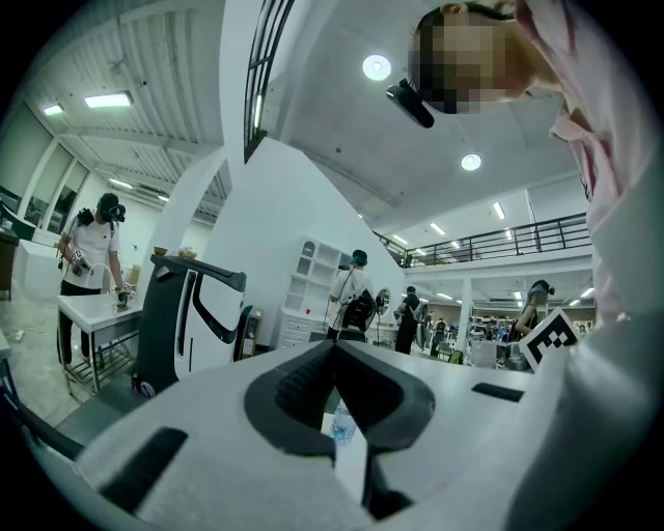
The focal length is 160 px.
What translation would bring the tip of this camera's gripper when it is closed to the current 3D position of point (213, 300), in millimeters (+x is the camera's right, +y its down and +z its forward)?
(-740, 173, 714)

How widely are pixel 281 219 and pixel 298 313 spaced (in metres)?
1.458

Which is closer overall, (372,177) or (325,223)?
(325,223)

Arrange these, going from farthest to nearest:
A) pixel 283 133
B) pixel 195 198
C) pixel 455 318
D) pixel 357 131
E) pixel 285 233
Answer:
1. pixel 455 318
2. pixel 357 131
3. pixel 283 133
4. pixel 285 233
5. pixel 195 198

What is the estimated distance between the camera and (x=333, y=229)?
2.719m

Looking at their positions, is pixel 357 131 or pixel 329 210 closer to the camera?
pixel 329 210

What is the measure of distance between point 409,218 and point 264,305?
22.604ft

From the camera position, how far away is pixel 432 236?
7179 millimetres

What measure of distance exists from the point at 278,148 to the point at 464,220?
7298 millimetres

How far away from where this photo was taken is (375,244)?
3148mm

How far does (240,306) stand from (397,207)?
298.61 inches

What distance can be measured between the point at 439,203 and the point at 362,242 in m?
4.937

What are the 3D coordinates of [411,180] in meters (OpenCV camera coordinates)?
(3.057, -3.169, 5.159)

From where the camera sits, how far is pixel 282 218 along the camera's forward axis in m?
2.363

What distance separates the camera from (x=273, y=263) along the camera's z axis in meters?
2.228

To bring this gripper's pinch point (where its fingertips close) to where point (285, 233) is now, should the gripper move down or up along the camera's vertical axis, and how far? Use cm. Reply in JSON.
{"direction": "up", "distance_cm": 52.3}

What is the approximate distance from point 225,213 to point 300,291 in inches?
64.72

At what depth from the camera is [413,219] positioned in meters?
6.406

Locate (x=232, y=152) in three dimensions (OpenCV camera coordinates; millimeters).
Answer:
(-1272, -1445, 1575)

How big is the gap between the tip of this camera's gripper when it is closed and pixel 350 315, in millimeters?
1506

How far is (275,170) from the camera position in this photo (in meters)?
2.409

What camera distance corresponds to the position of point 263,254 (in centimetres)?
218.2

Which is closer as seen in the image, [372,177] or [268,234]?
[268,234]

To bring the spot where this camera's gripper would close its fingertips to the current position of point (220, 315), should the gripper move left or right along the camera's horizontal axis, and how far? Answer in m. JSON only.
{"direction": "left", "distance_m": 0.711}

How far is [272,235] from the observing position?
7.438ft

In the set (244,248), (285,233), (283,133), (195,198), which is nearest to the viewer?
(195,198)

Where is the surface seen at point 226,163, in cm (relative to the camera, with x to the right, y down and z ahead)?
(-133.3, -129.0, 157.2)
